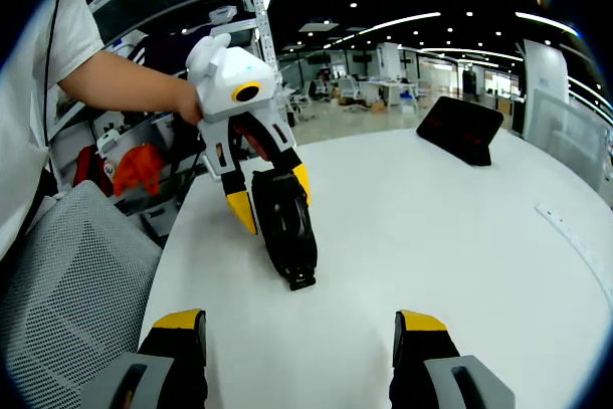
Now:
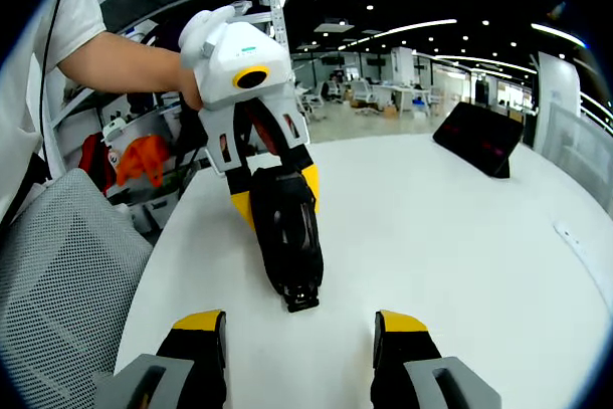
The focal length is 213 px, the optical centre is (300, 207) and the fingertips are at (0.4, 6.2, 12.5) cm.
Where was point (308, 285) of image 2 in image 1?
[306, 265]
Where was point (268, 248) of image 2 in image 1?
[270, 239]
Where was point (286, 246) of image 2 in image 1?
[285, 233]
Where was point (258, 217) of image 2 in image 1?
[260, 211]
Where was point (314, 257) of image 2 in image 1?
[308, 242]
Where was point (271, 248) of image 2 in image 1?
[272, 240]
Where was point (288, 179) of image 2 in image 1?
[282, 179]
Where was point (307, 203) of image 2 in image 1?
[299, 197]
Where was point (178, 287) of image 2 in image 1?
[189, 284]
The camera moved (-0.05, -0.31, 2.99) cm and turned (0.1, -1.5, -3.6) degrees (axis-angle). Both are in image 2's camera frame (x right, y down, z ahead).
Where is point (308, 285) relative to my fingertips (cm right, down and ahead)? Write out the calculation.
Same point in image 1: (306, 265)
Lens distortion: too large to triangulate
Depth ≈ 15.1 cm
Right of the camera ≈ 0.7 cm
Down from the camera ≈ 5.8 cm
Offset = (right, down, depth) − fingertips = (0.7, 5.8, 15.1) − (0.4, 6.2, 12.5) = (0.3, -0.4, 2.6) cm
If I closed now, would that point be between the fingertips? no
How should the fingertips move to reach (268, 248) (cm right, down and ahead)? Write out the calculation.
Same point in image 1: (270, 239)
Lens distortion: small
Corrected for the turn = (270, 239) rotated by (-0.1, 1.5, 3.6) degrees = (274, 238)
Parallax in y = 238 − 248 = -10 px
Pixels from centre = 238 − 207 = 31 px
Depth = (focal length × move down − pixels from centre × move ahead) ÷ parallax = (213 × (-0.31) − 31 × 2.99) ÷ (-10) = (-66.03 − 92.69) ÷ (-10) = -158.72 ÷ (-10) = 15.9 cm
Right of the camera = (x − centre x) × depth ÷ focal length = (268 − 300) × 15.9 ÷ 213 = -2.4 cm
Down from the camera = (y − centre y) × depth ÷ focal length = (248 − 207) × 15.9 ÷ 213 = 3.1 cm
Offset = (right, down, depth) − fingertips = (-2.4, 3.1, 15.9) − (0.4, 6.2, 12.5) = (-2.8, -3.1, 3.4) cm
If I closed now, would that point be between the fingertips? no
